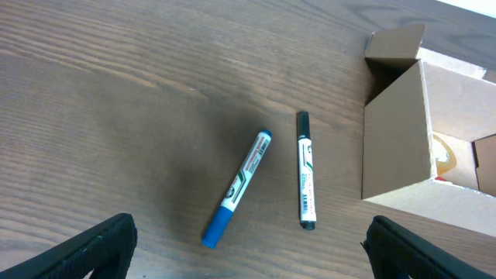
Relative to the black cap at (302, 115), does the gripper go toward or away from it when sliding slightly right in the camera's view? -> toward
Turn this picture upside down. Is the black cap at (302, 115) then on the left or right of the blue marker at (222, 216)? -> left
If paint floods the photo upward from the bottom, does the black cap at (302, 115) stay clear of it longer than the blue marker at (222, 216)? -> yes
